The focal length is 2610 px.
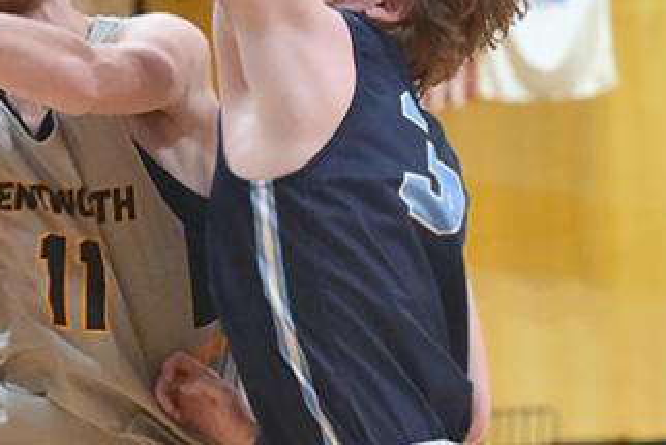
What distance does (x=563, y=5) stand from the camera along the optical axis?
16.7 meters

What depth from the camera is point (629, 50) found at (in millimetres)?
19617

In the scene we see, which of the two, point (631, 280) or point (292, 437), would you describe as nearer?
point (292, 437)

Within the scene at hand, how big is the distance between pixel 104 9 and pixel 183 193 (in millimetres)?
15803

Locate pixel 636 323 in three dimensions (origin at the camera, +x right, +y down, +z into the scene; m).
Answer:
(2.30, 0.77, 19.83)

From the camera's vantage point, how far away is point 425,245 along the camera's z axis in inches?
167

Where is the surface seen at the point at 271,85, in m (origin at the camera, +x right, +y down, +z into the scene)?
(-0.09, -0.21, 4.05)

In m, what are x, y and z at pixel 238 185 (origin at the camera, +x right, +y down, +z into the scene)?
(-0.15, -0.06, 4.16)

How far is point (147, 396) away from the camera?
485 centimetres

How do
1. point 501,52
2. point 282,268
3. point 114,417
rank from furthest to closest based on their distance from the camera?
point 501,52
point 114,417
point 282,268

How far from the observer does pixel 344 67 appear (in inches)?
162

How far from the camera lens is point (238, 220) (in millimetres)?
4165

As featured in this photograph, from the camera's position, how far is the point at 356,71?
165 inches

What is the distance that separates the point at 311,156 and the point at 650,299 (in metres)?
15.8

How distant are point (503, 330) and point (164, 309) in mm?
15375

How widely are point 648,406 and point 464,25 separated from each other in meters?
15.6

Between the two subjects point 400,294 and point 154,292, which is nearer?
point 400,294

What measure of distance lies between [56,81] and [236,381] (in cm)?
85

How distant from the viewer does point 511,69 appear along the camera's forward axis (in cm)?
1684

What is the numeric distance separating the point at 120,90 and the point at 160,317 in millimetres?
538

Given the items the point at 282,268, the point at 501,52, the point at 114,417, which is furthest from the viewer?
the point at 501,52

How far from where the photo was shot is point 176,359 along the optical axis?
4.83m

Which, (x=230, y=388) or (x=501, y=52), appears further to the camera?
(x=501, y=52)
